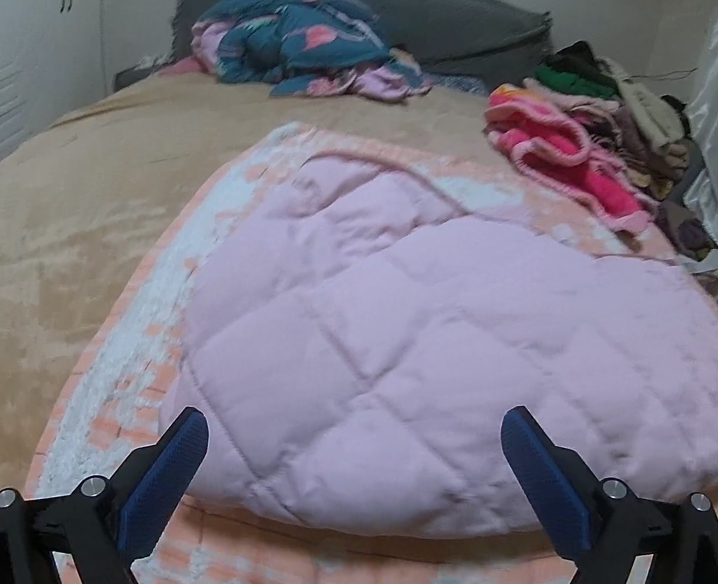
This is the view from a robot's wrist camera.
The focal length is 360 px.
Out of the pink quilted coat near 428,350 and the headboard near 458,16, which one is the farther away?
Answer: headboard
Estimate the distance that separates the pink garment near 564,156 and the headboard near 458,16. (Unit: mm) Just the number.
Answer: 1463
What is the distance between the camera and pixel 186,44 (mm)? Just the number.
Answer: 1555
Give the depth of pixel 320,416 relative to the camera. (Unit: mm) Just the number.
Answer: 161
